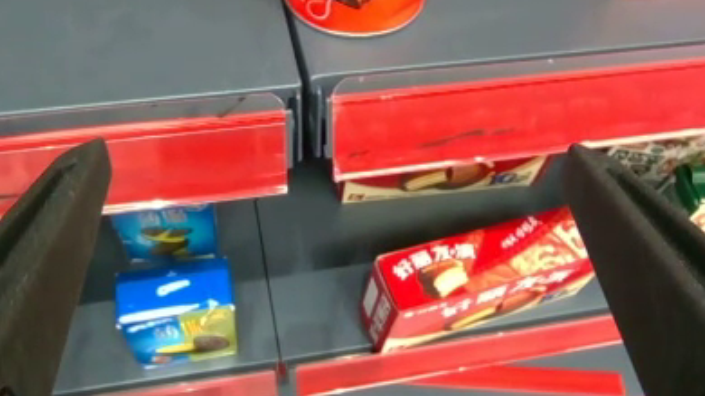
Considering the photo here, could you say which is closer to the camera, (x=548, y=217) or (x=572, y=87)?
(x=572, y=87)

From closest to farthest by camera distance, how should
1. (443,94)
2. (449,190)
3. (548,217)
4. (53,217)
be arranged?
(53,217) < (443,94) < (548,217) < (449,190)

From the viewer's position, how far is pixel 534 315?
2.149 feet

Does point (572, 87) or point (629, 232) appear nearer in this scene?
point (629, 232)

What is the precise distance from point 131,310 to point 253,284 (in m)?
0.176

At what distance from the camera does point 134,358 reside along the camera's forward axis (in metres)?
0.570

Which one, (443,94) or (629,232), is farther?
(443,94)

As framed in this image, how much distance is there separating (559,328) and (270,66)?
0.523 m

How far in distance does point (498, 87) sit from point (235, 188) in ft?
0.397

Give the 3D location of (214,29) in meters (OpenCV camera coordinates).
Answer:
(-0.063, -0.076, 0.260)

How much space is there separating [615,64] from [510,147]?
0.190 feet

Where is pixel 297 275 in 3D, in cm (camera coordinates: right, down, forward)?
(-6.1, 8.4, 64.4)

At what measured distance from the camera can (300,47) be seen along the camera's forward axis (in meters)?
0.258

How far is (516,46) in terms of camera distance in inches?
10.67

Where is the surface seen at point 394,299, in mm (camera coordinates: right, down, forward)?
(36, 89, 531)

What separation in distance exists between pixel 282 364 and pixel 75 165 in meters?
0.520

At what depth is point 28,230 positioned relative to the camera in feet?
0.297

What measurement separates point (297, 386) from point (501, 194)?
327 millimetres

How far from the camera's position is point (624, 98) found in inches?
10.94

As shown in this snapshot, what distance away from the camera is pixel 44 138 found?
0.749ft

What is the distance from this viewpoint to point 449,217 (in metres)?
0.703

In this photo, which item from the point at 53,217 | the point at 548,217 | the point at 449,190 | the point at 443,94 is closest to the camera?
the point at 53,217

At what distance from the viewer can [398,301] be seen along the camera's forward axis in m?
0.530
